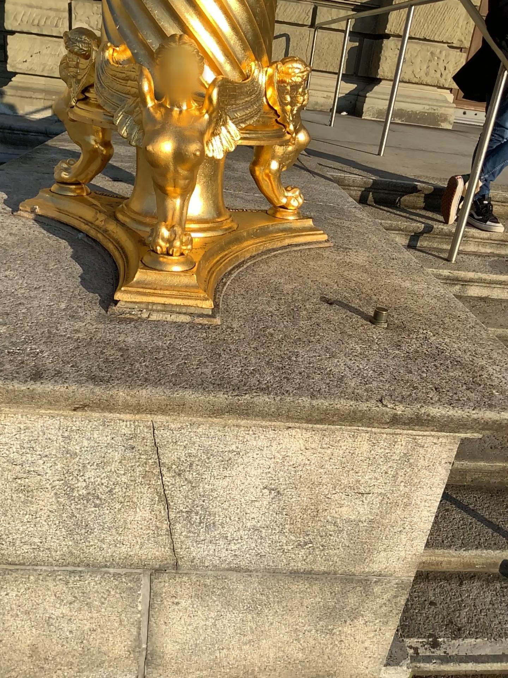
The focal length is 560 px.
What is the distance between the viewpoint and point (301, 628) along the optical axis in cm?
136

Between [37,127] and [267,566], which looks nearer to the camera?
[267,566]

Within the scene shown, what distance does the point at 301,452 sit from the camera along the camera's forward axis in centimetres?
112

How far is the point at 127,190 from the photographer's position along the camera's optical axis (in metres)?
1.65

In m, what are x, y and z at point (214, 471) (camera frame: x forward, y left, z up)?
(1.13, 0.08, -0.28)

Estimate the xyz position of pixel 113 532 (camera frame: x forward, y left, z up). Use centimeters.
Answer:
(118, 29, -42)

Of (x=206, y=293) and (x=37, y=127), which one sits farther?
(x=37, y=127)

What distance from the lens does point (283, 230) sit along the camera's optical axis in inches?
63.1

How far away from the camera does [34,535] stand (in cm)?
117

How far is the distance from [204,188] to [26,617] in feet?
3.54

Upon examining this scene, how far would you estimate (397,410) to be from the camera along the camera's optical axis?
3.10ft

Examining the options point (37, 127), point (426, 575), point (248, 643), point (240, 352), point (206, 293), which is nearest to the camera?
point (240, 352)

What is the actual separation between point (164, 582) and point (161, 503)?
0.23m

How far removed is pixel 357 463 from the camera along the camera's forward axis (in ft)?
3.76

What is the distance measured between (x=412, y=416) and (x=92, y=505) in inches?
26.1

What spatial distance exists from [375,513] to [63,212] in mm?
1120

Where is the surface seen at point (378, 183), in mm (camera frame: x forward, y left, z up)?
(3207, -715, 848)

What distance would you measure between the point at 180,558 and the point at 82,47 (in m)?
1.25

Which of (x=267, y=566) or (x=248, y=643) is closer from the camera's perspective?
(x=267, y=566)

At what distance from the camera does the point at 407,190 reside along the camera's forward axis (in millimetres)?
3205

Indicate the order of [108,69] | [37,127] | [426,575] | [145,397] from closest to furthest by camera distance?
1. [145,397]
2. [108,69]
3. [426,575]
4. [37,127]

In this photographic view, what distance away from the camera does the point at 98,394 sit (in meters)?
0.89

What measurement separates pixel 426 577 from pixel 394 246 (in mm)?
1118
